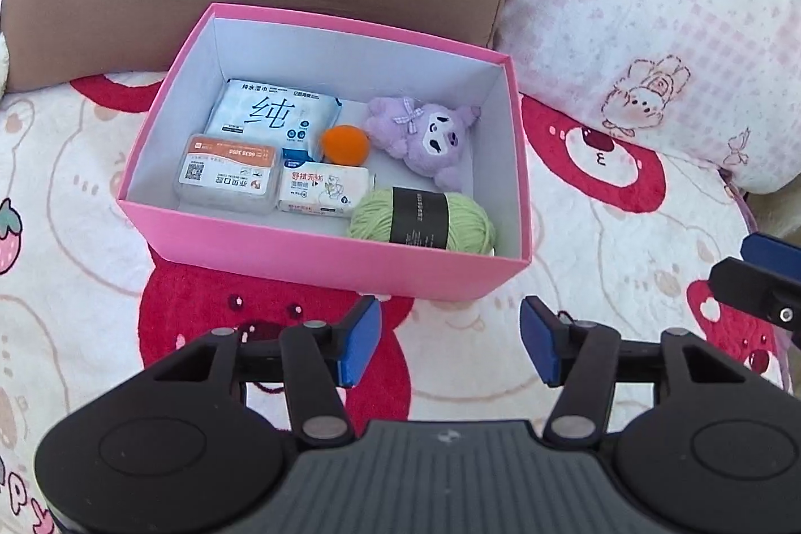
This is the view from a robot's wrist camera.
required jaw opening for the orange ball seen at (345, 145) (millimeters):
45
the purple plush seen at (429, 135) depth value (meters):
0.393
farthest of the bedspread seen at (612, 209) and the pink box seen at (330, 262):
bedspread
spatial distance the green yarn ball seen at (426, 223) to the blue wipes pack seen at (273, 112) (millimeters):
192
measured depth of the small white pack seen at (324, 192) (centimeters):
35.4
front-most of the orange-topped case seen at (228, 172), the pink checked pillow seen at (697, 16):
orange-topped case
